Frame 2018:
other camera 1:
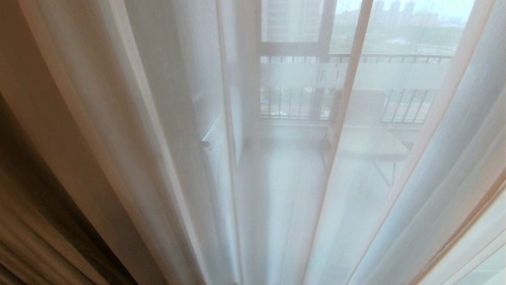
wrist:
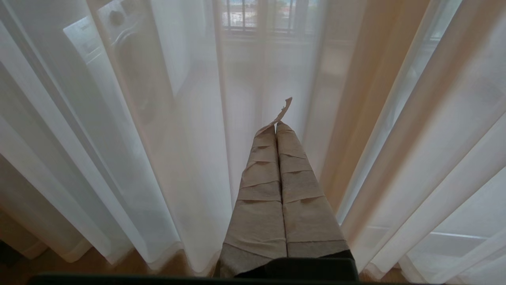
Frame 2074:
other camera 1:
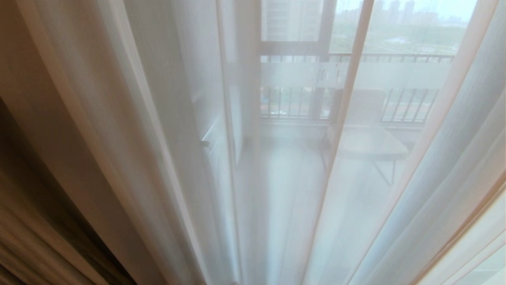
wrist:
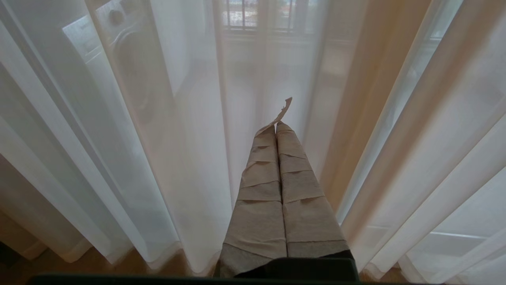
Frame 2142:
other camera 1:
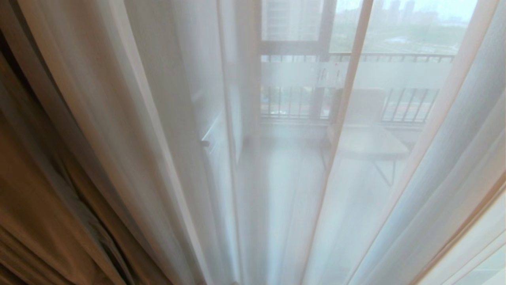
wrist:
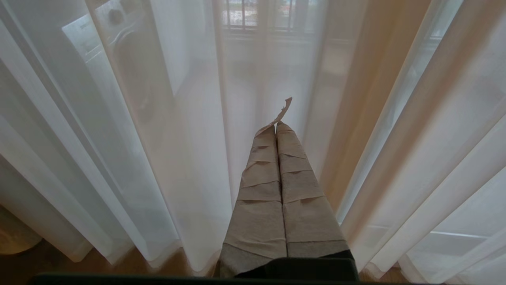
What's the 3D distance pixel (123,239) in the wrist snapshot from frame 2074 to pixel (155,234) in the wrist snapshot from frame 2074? roughly 21.0 cm
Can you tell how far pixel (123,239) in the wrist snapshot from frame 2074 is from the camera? roughly 107.7 cm
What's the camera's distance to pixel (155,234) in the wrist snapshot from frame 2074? roughly 98.2 cm
